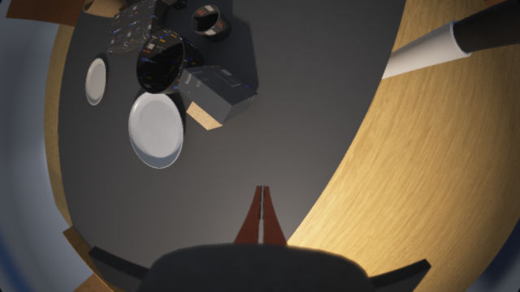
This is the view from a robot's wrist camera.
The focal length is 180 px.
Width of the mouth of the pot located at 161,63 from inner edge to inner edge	110 mm
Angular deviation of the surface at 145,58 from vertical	2°
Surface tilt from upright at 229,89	17°
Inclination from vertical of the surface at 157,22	0°
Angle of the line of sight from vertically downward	17°
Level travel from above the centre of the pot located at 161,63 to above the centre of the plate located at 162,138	155 mm
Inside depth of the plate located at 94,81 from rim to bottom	10 mm
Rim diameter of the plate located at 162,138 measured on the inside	174 mm
